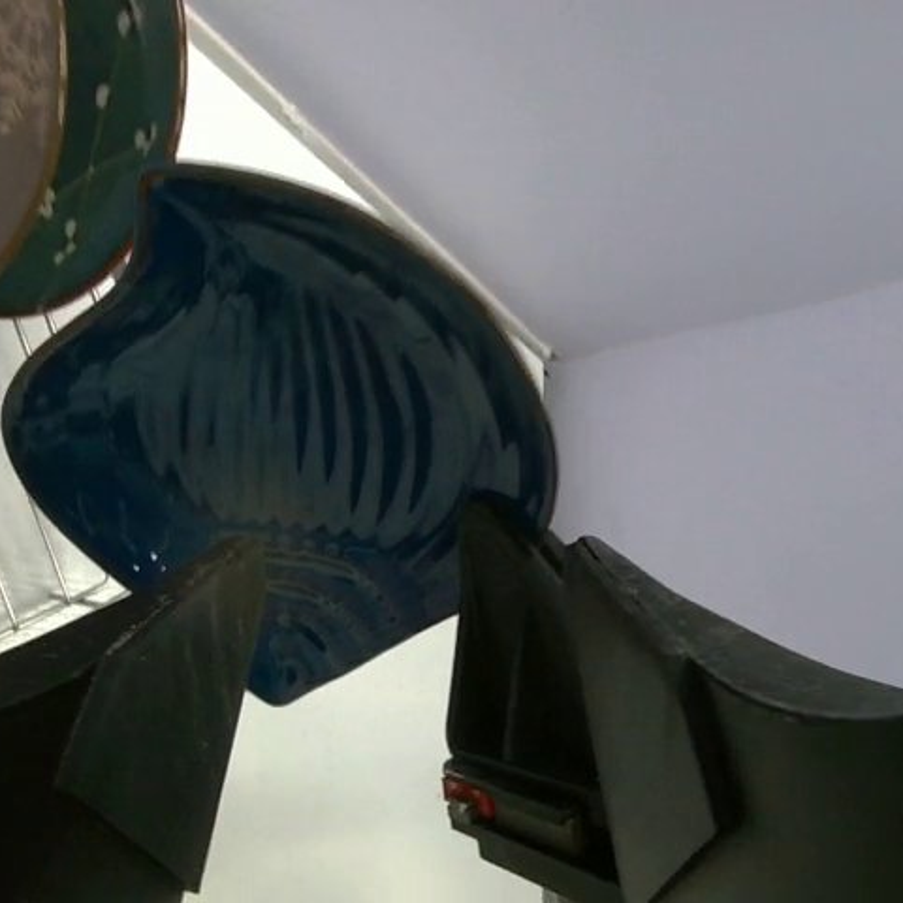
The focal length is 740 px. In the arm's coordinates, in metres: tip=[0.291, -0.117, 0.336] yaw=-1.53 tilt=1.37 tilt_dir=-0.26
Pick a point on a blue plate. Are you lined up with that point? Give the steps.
Blue plate: at (286, 380)
Where the gripper would land if it went straight down: left of the picture
Gap right in the picture ≈ 0.016 m
Gap up in the picture ≈ 0.056 m
Picture right, in the arm's axes = (cos(yaw), sin(yaw)) = (cos(-1.53), sin(-1.53)) = (0.041, -0.999)
Picture up, in the arm's axes = (-sin(yaw), cos(yaw)) = (0.999, 0.041)
Move = gap right * picture right + gap up * picture up = 0.016 * (0.041, -0.999) + 0.056 * (0.999, 0.041) = (0.057, -0.014) m
Target = tip + move = (0.291, -0.117) + (0.057, -0.014) = (0.348, -0.131) m
Length of the move = sqrt(0.057^2 + (-0.014)^2) = 0.059 m
Lined up (within 0.02 m)? 0.059 >= 0.02, so no
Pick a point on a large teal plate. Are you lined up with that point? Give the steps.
Large teal plate: at (126, 46)
Where the gripper would land if it went straight down: left of the picture
Gap right in the picture ≈ -0.008 m (measured in the arm's xy plane; from this camera angle, the point appears right of the landing spot)
Gap up in the picture ≈ 0.206 m
Picture right, in the arm's axes = (cos(yaw), sin(yaw)) = (cos(-1.53), sin(-1.53)) = (0.041, -0.999)
Picture up, in the arm's axes = (-sin(yaw), cos(yaw)) = (0.999, 0.041)
Move = gap right * picture right + gap up * picture up = -0.008 * (0.041, -0.999) + 0.206 * (0.999, 0.041) = (0.205, 0.016) m
Target = tip + move = (0.291, -0.117) + (0.205, 0.016) = (0.496, -0.101) m
Length of the move = sqrt(0.205^2 + 0.016^2) = 0.206 m
Lined up (within 0.02 m)? 0.206 >= 0.02, so no
